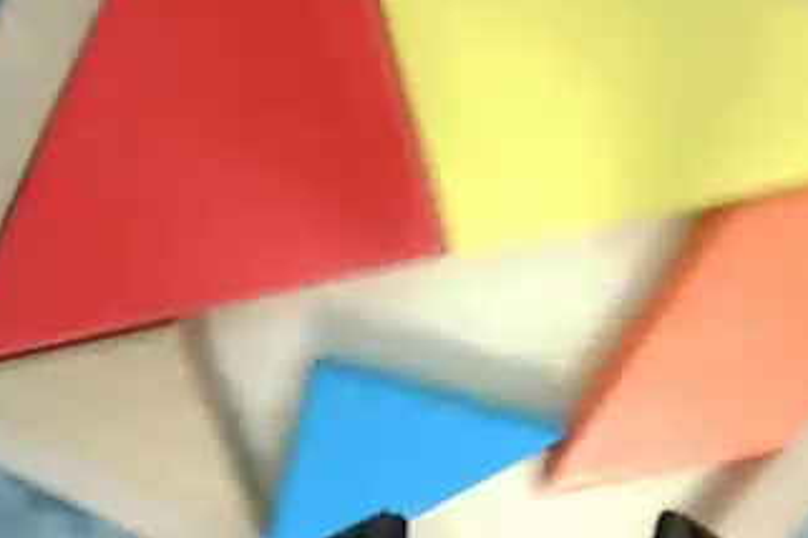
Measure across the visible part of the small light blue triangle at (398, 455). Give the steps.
Real span ≈ 2.3 cm
Edge pixels: (369, 367), (419, 517)
Span in the image = √((419 - 369)² + (517 - 367)²) = 158 px
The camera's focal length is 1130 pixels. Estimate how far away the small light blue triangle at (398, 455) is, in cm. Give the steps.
Depth = focal length · real span / span in the image = 1130 · 2.3 / 158 = 16.4 cm
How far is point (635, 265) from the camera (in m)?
0.15
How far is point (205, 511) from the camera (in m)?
0.16
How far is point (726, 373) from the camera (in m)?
0.15
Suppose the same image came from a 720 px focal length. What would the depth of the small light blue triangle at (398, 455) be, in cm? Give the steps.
Depth = focal length · real span / span in the image = 720 · 2.3 / 158 = 10.5 cm
